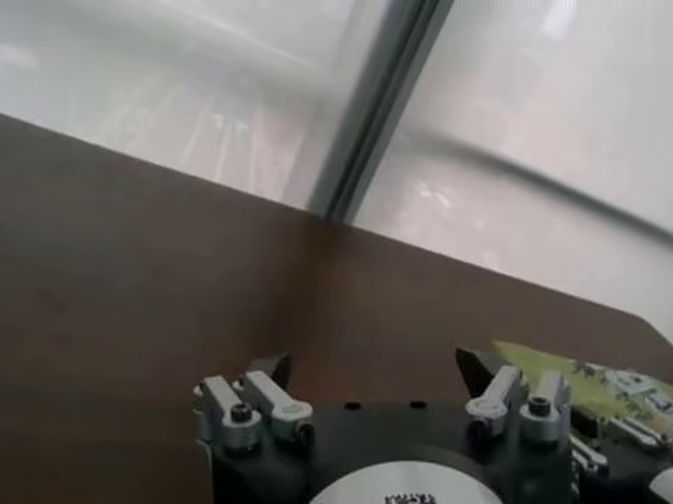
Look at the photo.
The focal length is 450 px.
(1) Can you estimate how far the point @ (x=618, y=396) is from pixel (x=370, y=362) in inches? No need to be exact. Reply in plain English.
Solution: The 3D distance between pixel (x=370, y=362) and the point @ (x=618, y=396) comes to 14 inches.
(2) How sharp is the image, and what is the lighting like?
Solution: Rather soft and hazy, with a bright background and darker tabletop.
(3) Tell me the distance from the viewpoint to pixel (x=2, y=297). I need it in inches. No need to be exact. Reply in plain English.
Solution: Pixel (x=2, y=297) lies at roughly 14 inches from the camera.
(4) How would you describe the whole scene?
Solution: A dark brown tabletop fills much of the view, with pale, hazy panels and a grey upright strip beyond its edge. A black gripper with silver links reaches in from the bottom. Near its right side lies a yellow-green item with a printed design, partly hidden by the gripper.
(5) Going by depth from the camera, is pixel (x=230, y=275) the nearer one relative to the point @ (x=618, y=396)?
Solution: Yes
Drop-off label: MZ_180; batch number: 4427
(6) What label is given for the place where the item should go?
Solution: The drop-off label is MZ_180.
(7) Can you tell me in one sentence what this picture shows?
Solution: A black gripper with silver metal links is held over a dark brown surface, with a yellow-green printed item partly visible on the right.
